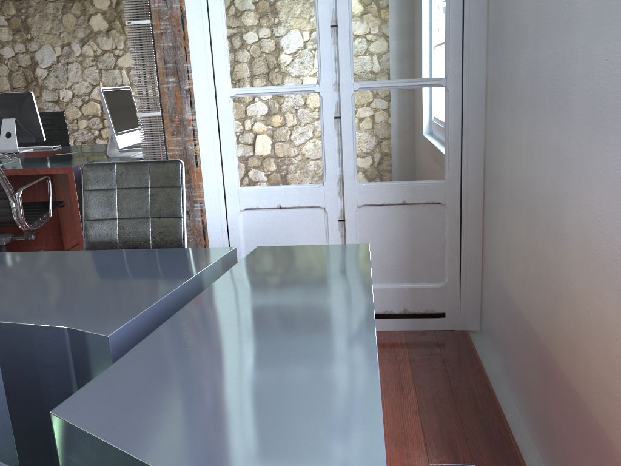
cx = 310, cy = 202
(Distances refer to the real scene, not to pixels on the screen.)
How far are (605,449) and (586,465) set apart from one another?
145 millimetres

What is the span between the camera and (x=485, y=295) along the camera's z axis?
245 centimetres

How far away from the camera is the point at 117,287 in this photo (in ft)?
5.01

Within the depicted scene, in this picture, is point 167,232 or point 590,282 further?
point 167,232

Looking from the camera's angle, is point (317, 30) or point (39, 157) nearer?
point (317, 30)

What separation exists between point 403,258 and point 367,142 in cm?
57

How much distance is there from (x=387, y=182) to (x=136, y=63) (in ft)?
4.07

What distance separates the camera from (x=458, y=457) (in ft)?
5.67

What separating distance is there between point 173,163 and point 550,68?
4.63ft

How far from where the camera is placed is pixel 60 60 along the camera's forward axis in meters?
5.42

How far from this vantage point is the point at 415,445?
1.79 metres

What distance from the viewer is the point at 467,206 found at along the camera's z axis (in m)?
2.43

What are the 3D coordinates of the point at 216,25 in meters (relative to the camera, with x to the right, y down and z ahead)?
(-0.41, -0.77, 2.33)

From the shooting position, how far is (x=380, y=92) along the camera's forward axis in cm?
236

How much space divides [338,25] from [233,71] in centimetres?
50

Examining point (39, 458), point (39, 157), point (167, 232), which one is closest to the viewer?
point (39, 458)

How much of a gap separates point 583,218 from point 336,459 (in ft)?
2.99

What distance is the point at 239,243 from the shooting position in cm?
256

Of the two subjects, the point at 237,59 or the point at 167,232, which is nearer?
the point at 167,232

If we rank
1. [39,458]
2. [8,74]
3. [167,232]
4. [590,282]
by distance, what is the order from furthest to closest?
[8,74], [167,232], [39,458], [590,282]

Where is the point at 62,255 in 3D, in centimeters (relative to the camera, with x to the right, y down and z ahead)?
(-86, 18, 186)

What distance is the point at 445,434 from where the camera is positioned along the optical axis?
1.84 metres

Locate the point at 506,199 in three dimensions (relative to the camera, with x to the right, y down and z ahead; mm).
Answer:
(746, -12, 2042)
